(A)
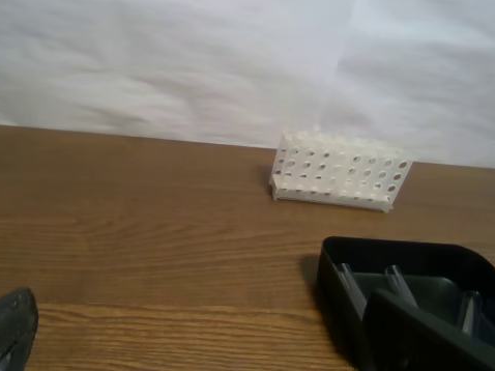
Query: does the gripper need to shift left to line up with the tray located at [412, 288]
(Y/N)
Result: N
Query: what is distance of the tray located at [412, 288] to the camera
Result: 36.4 cm
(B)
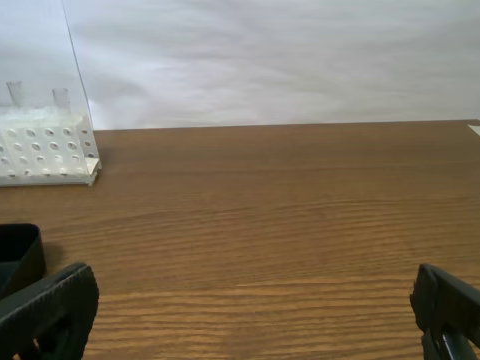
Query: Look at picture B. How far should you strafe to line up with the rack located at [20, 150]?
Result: 32.0 cm to the left
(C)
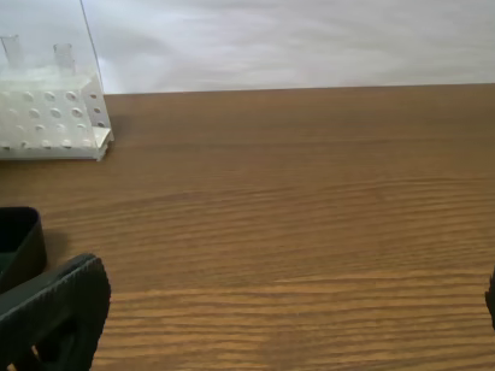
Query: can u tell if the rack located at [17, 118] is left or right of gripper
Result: left
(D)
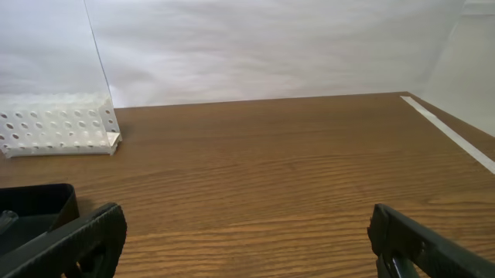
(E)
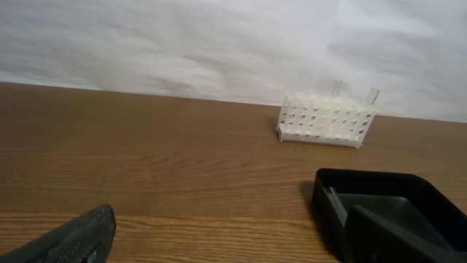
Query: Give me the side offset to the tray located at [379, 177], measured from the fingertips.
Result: 22.7 cm to the right
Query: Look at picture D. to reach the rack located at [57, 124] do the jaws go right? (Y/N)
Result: N
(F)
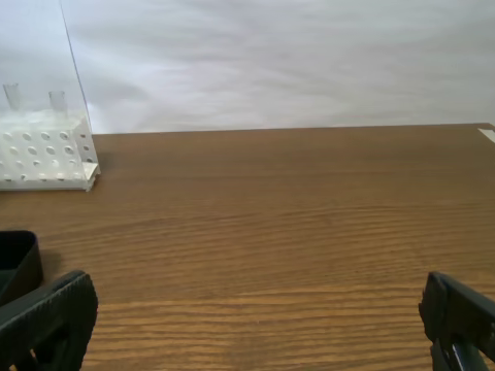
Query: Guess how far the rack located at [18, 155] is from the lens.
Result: 41.5 cm
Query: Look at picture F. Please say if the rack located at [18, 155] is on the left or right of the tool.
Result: left
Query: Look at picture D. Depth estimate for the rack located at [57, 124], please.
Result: 40.9 cm
